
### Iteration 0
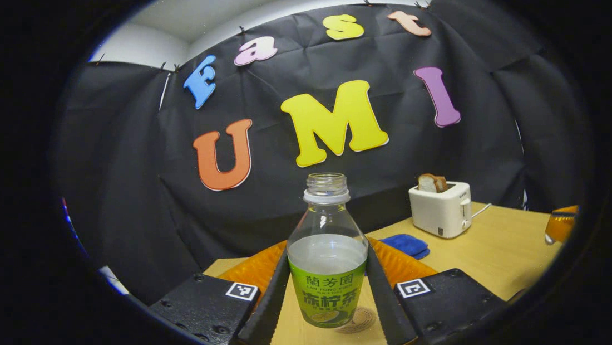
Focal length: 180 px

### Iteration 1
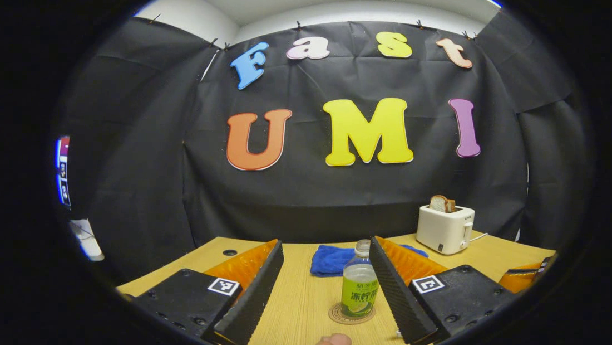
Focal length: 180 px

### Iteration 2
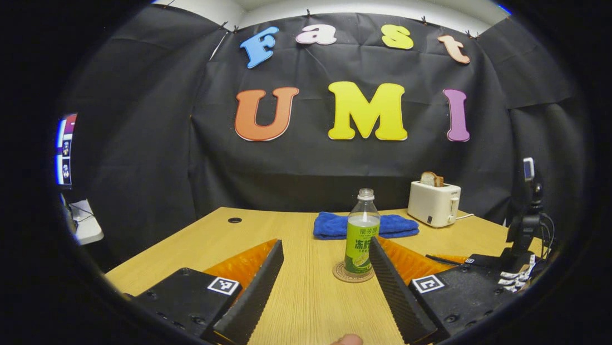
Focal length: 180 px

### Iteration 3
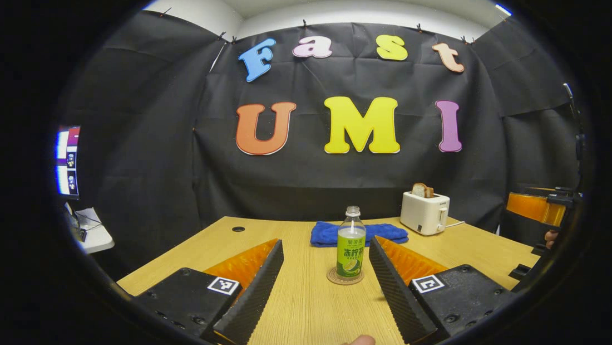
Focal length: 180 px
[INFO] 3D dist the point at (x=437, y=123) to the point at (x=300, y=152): 67.3 centimeters.
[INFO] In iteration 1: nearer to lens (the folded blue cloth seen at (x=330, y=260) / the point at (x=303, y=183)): The folded blue cloth seen at (x=330, y=260).
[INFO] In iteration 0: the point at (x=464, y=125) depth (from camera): 45.3 centimeters.
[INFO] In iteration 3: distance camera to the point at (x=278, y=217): 77.7 centimeters.
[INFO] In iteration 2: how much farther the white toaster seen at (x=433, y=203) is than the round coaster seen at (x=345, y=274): 17.0 centimeters.
